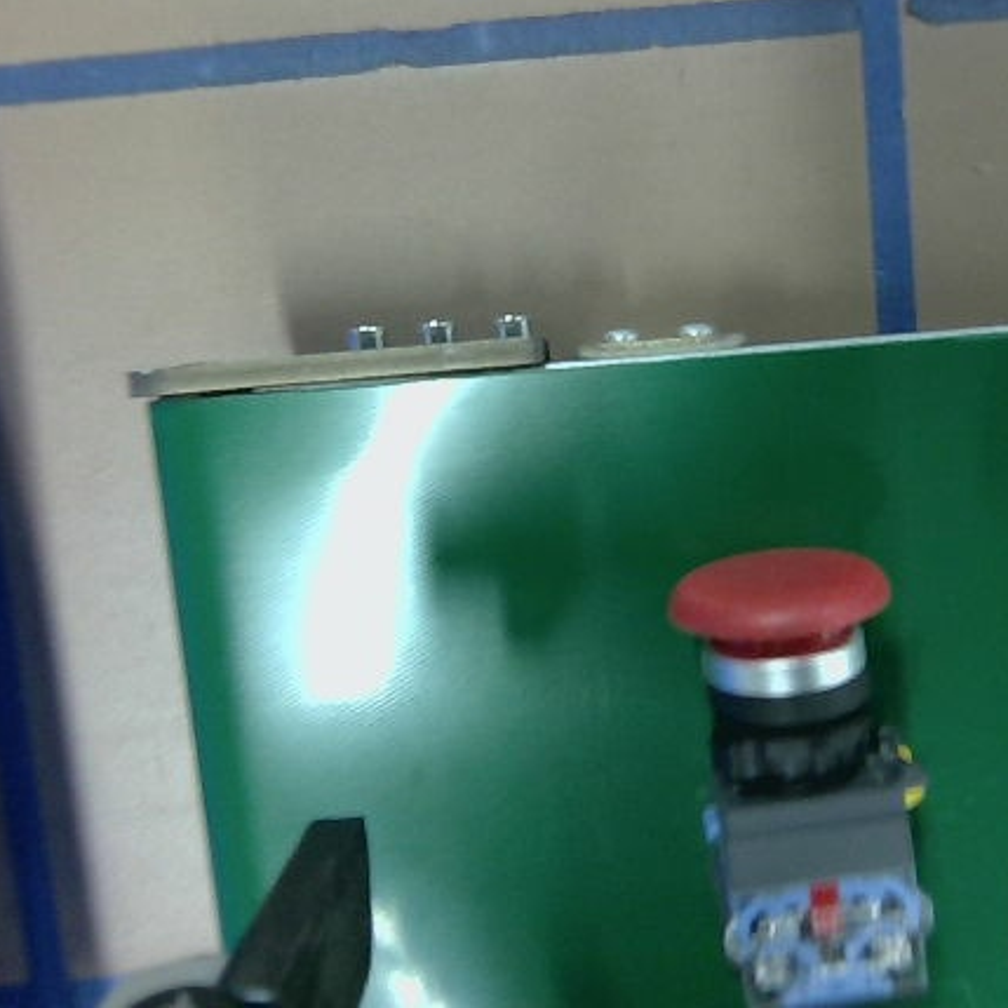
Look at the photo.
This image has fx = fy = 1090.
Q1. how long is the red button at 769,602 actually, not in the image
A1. 4.3 centimetres.

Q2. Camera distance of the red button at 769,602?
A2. 20.3 centimetres.

